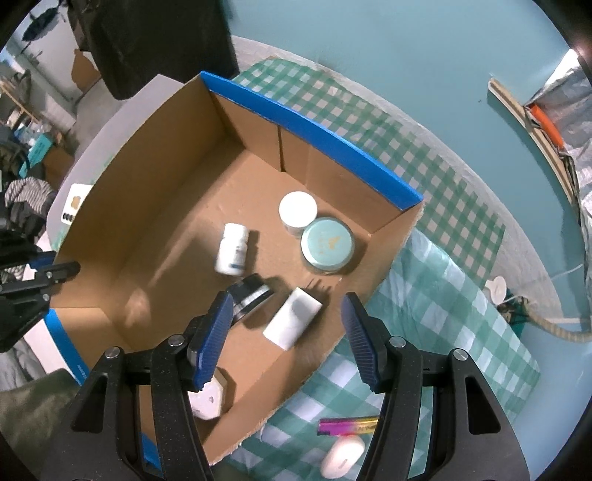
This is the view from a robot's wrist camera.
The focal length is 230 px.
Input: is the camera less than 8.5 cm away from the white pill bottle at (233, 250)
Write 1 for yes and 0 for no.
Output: 0
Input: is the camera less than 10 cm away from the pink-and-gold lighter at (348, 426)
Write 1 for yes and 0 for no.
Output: 0
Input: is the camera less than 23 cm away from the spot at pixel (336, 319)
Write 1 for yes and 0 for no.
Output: 1
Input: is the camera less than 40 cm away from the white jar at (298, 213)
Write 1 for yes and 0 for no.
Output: 1
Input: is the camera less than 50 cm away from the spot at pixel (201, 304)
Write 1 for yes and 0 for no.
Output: 1
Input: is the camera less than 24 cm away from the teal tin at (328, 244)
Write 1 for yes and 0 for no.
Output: 1
